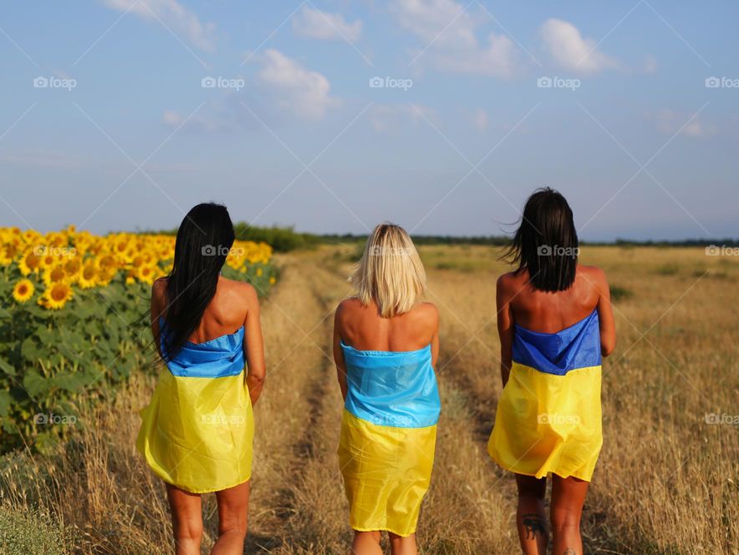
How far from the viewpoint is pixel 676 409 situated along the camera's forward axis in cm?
779

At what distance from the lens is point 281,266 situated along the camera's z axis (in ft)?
131

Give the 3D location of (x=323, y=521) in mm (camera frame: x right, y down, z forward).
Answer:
(-307, 1638, 4830)

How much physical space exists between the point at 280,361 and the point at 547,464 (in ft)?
24.4

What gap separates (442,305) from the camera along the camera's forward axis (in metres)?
18.5

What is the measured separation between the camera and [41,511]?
4.51 m

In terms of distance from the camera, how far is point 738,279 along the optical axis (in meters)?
31.3

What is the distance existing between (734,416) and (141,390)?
612cm

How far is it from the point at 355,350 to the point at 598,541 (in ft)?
8.65

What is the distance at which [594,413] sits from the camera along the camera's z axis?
386 centimetres

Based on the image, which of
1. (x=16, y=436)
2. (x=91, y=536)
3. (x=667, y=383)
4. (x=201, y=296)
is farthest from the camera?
(x=667, y=383)

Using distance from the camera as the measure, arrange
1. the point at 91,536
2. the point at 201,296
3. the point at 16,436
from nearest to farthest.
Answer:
the point at 201,296
the point at 91,536
the point at 16,436

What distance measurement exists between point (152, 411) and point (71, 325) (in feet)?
13.9

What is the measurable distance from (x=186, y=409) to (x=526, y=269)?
6.25 feet

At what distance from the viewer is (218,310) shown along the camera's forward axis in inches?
138

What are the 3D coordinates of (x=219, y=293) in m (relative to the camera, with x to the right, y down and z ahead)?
(-0.74, 0.08, 3.53)

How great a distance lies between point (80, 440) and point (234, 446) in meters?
3.01

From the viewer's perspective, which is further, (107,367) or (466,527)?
(107,367)

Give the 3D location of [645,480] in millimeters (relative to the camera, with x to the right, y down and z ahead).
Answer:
(2081, 1530, 5411)

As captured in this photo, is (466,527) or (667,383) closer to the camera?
(466,527)

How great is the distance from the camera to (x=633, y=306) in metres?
21.4

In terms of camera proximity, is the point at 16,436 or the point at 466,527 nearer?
the point at 466,527

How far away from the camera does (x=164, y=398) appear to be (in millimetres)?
3617
